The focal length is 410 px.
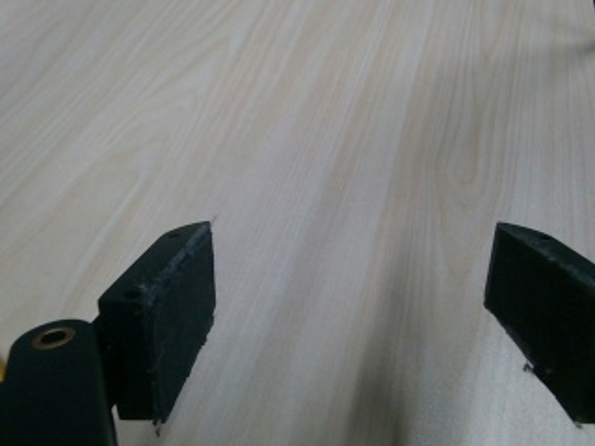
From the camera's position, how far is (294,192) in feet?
0.643

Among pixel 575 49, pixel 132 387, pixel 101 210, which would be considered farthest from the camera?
pixel 575 49

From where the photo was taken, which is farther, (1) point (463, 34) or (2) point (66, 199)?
(1) point (463, 34)

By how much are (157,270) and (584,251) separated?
172mm

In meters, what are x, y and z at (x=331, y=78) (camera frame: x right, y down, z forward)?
(0.021, -0.087, 0.244)

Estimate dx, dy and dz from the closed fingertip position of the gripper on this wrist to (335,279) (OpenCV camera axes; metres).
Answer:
(0.001, 0.016, 0.055)

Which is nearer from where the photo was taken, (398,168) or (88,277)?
(88,277)

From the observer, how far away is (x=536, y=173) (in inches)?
7.50

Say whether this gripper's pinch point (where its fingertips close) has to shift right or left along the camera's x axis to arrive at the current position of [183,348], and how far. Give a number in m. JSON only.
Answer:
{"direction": "left", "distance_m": 0.038}

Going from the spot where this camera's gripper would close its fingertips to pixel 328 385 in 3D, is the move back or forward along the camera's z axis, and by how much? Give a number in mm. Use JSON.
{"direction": "forward", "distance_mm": 32}

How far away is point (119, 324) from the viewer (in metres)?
0.070

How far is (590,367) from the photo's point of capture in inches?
2.68

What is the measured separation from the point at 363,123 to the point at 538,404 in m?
0.152

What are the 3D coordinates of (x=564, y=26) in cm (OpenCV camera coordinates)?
(17.7, -13.0, 25.7)

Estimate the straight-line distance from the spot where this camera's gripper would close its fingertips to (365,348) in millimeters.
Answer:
56

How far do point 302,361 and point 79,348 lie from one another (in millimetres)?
98

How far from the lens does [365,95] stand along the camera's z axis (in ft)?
0.764

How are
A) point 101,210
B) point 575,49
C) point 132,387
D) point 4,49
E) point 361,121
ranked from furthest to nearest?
point 4,49, point 575,49, point 361,121, point 101,210, point 132,387

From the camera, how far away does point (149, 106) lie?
0.242m

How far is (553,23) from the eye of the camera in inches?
10.25

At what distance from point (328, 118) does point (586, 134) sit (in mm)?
136

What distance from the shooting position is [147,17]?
30.1 cm

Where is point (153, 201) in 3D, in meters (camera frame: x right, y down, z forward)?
(-0.070, -0.010, 0.200)

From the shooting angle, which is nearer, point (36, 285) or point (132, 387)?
point (132, 387)

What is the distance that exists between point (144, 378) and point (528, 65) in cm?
26.5

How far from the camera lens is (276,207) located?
192 mm

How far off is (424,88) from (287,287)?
0.146m
